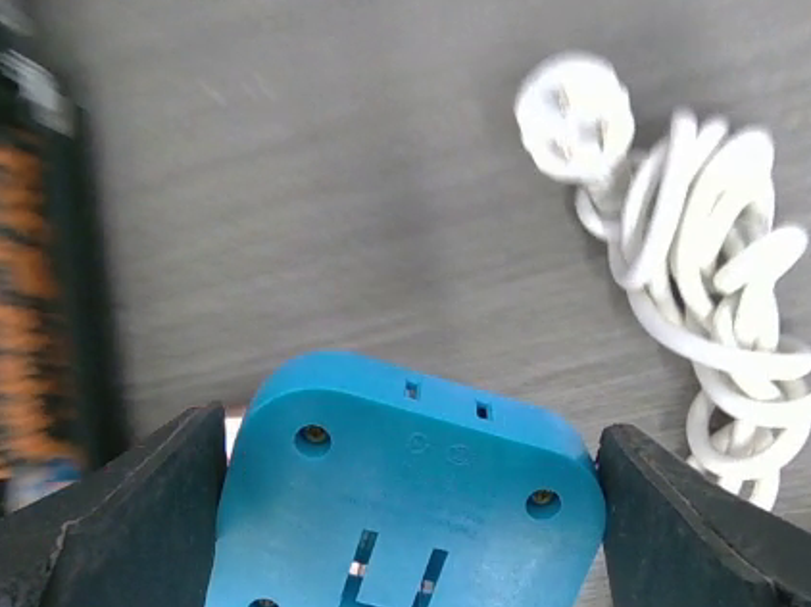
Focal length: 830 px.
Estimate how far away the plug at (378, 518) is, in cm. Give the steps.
True size ~ 6.3 cm
Endpoints: (228, 476), (584, 577)
Size in pixels = sqrt((584 - 228)**2 + (577 - 476)**2) = 370 px
Depth = focal length * true size / size in pixels = 830 * 6.3 / 370 = 14.1 cm
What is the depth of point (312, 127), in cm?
30.3
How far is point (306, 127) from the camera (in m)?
0.303
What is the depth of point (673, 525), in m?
0.104
